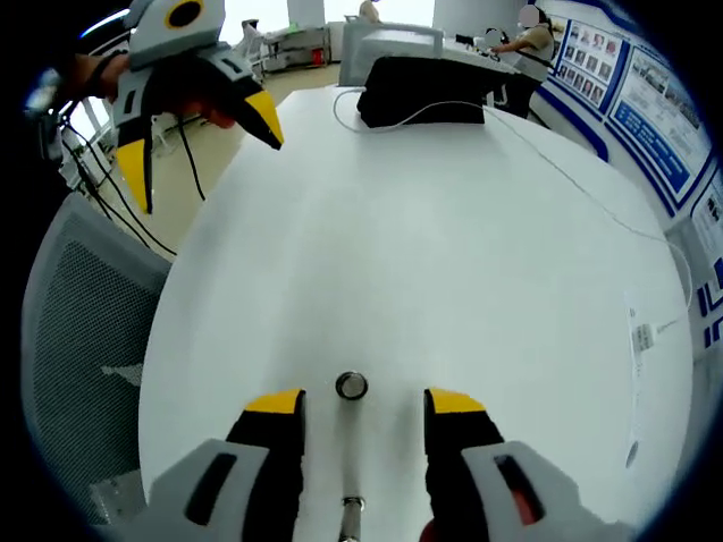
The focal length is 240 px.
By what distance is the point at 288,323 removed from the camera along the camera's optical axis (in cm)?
17.6

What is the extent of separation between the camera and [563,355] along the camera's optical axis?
15.4 cm

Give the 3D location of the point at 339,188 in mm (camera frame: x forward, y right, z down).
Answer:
(244, -23, -88)

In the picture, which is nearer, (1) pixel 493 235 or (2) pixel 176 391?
(2) pixel 176 391

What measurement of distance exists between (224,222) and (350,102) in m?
0.32

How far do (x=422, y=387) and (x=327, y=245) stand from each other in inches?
5.53

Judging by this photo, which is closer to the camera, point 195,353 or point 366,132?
point 195,353

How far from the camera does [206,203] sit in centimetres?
24.4

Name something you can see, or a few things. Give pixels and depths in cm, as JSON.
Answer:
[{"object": "upright pin", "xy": [352, 386], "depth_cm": 10.3}, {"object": "white table", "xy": [452, 260], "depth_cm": 20.1}]

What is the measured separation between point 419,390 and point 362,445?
0.06m

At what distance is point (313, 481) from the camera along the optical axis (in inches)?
4.64

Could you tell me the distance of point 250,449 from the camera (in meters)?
0.06

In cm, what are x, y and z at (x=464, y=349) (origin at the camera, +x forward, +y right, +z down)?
(16.4, 7.9, 6.0)

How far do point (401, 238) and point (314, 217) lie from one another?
85 millimetres

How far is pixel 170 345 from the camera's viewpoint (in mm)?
162

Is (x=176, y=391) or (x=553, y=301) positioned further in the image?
(x=553, y=301)

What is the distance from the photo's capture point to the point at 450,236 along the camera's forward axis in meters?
0.21

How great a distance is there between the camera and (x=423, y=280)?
192mm
